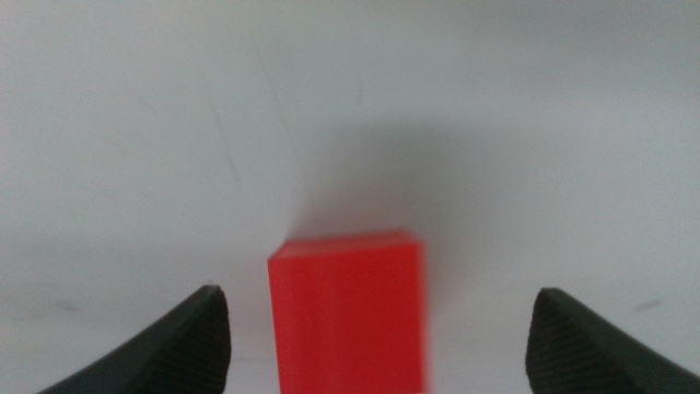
What distance is there between the spot at pixel x=264, y=194 and the spot at pixel x=453, y=171 in centimetres? Leave out the unit.
7.3
Find the depth of the spot at pixel x=264, y=268. Give it in centimetres. Leave out the unit.
18.8
how far away is the spot at pixel x=453, y=171 from the camera in this shot
Give it in centimetres. Leave out the unit.
19.2
Compute the depth of the spot at pixel x=545, y=149 in camera coordinates. Give it in centimetres. Leave out the unit.
19.3
